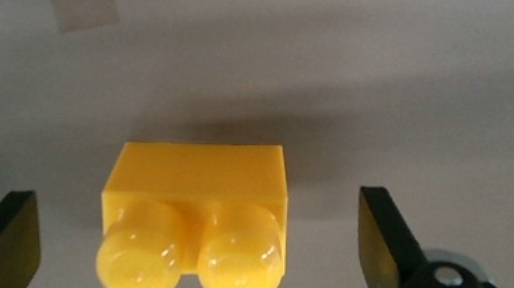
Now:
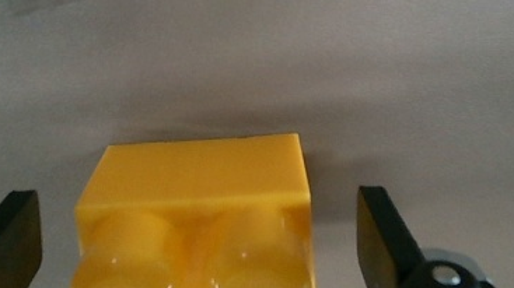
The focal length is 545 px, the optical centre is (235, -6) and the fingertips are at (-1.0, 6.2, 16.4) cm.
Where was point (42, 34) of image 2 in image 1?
[82, 47]
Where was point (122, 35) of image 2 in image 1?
[147, 54]
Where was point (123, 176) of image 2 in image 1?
[139, 169]
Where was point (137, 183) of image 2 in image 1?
[151, 177]
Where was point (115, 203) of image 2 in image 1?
[133, 191]
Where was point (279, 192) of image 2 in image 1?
[263, 194]
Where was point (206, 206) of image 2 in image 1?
[205, 200]
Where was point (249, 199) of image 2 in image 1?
[240, 197]
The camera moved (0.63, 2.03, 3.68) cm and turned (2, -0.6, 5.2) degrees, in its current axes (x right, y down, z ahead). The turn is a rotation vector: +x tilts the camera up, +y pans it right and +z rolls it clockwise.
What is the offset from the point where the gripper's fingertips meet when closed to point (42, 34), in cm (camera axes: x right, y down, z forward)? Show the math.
Match in image 1: (82, 47)
Lens distortion: small
Without the rotation = (82, 47) rotated by (-2, 0.6, -5.2) degrees = (94, 80)
Disparity in x = 94 - 42 = 52 px
Pixels from centre = 94 - 235 = -141 px
Depth = (focal length * move right - pixels from centre * move ahead) / disparity = (545 * 0.63 - (-141) * 3.68) / 52 = (343.35 - (-518.88)) / 52 = 862.23 / 52 = 16.6 cm
Right of the camera = (x - centre x) * depth / focal length = (42 - 235) * 16.6 / 545 = -5.9 cm
Down from the camera = (y - centre y) * depth / focal length = (34 - (-6)) * 16.6 / 545 = 1.2 cm
From the fingertips = (right, down, depth) - fingertips = (-5.9, 1.2, 16.6) - (-1.0, 6.2, 16.4) = (-4.9, -5.0, 0.2) cm
Between the fingers? no
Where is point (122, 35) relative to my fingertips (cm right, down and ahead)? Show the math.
Match in image 1: (147, 54)
Lens distortion: small
Without the rotation = (147, 54) rotated by (-2, 0.6, -5.2) degrees = (159, 81)
Disparity in y = 81 - 35 = 46 px
Pixels from centre = 81 - (-6) = 87 px
Depth = (focal length * move down - pixels from centre * move ahead) / disparity = (545 * 2.03 - 87 * 3.68) / 46 = (1106.35 - 320.16) / 46 = 786.19 / 46 = 17.1 cm
Right of the camera = (x - centre x) * depth / focal length = (122 - 235) * 17.1 / 545 = -3.5 cm
Down from the camera = (y - centre y) * depth / focal length = (35 - (-6)) * 17.1 / 545 = 1.3 cm
From the fingertips = (right, down, depth) - fingertips = (-3.5, 1.3, 17.1) - (-1.0, 6.2, 16.4) = (-2.5, -4.9, 0.7) cm
Between the fingers? no
